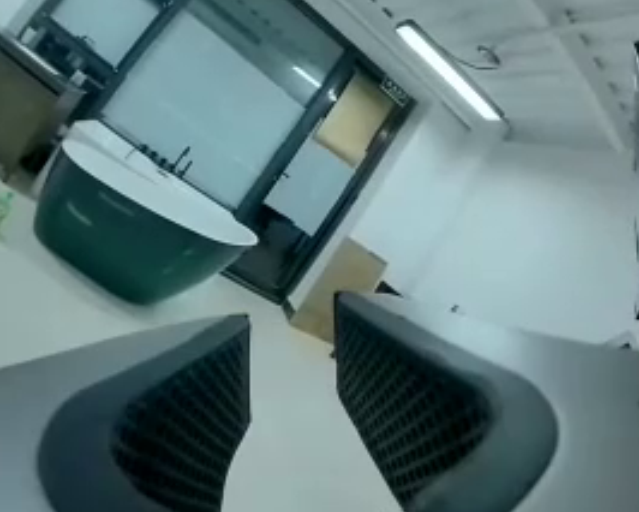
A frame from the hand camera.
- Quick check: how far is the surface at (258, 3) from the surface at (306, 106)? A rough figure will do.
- 4 feet.
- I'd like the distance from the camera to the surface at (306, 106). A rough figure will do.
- 10 feet.
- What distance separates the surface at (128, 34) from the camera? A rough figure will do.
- 8 feet.
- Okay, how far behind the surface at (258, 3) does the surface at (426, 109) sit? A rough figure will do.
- 2 feet.
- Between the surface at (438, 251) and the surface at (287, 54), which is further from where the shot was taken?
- The surface at (438, 251).
